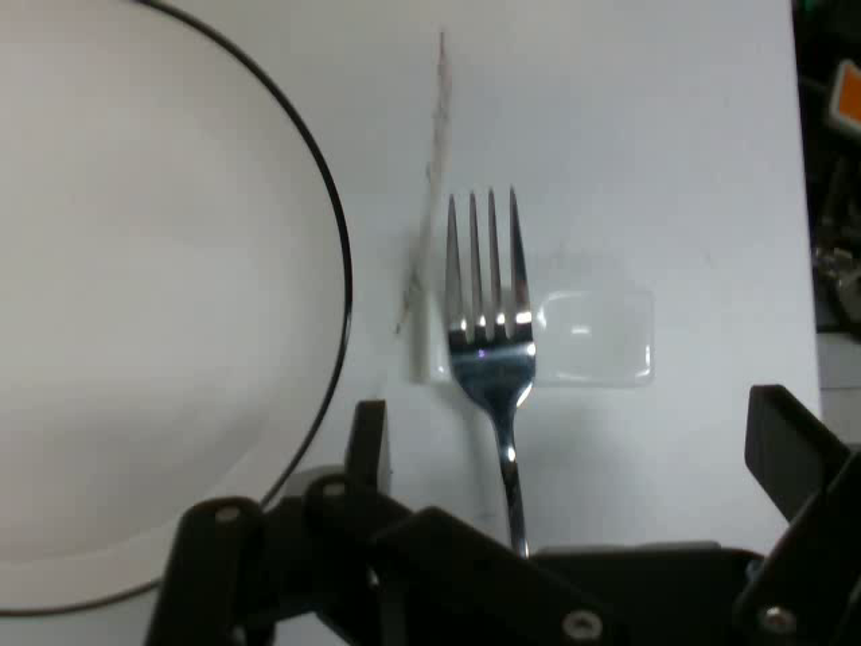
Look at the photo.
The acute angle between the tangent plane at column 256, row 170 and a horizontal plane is 25 deg.
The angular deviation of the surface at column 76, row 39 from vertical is 54 deg.
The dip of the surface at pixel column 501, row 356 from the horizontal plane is 8 deg.
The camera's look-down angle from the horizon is 84 deg.
